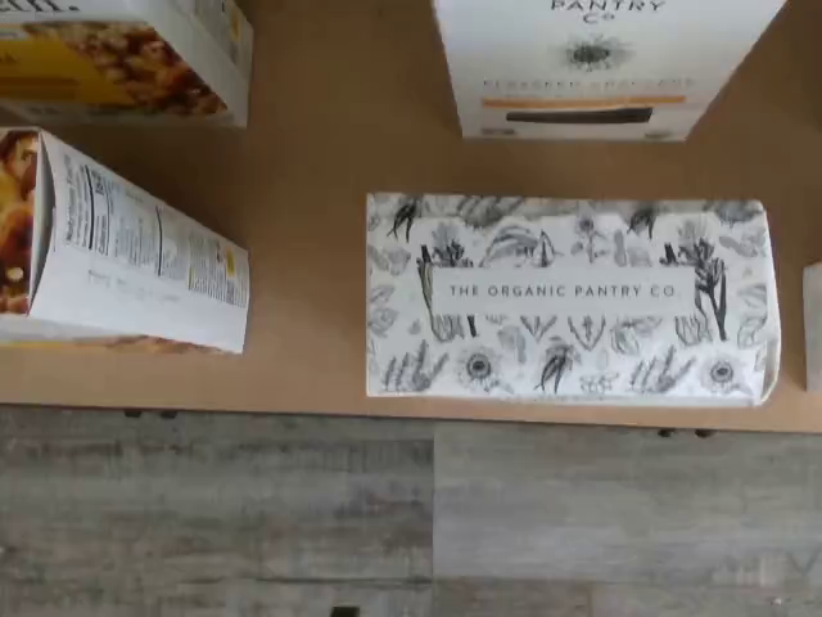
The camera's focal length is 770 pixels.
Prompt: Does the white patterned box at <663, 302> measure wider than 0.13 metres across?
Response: no

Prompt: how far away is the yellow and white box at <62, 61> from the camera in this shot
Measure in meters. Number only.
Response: 0.350

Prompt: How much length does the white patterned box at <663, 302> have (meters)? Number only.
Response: 0.120

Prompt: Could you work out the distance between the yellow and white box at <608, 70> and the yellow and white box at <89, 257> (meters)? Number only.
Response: 0.217

